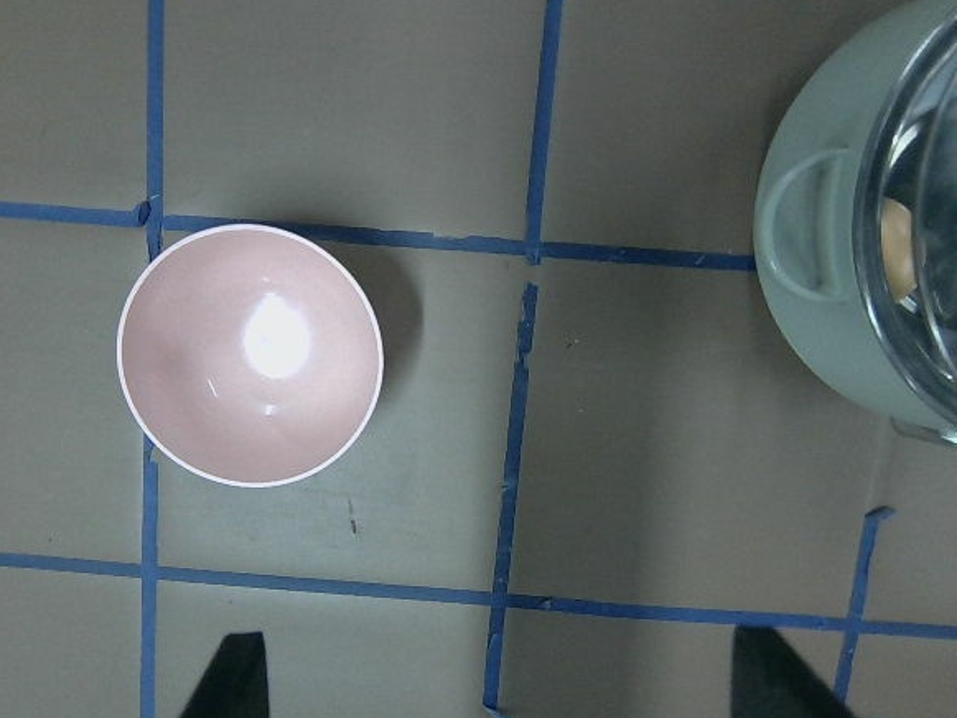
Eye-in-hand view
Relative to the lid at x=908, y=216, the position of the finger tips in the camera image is lower.
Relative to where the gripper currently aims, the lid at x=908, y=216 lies 9 inches right and 4 inches up.
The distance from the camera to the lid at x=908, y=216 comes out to 16 inches.
